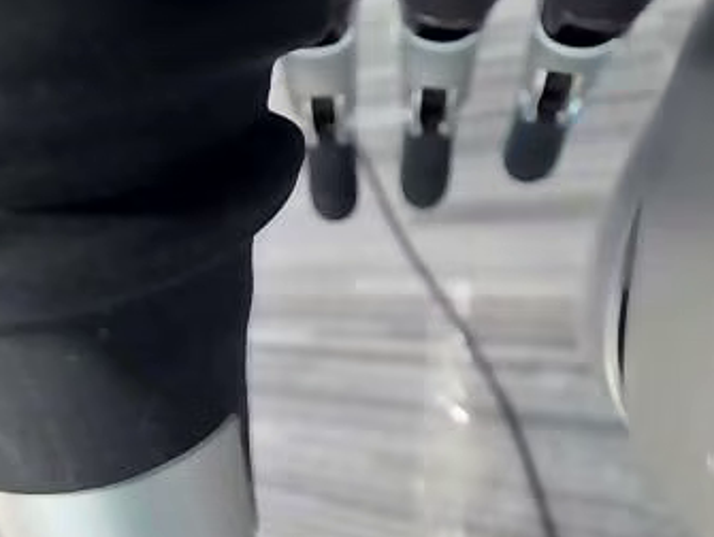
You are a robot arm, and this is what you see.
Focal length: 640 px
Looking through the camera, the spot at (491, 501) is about 59 cm away.
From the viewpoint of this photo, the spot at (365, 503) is 67 cm away.
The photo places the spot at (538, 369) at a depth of 58 cm.
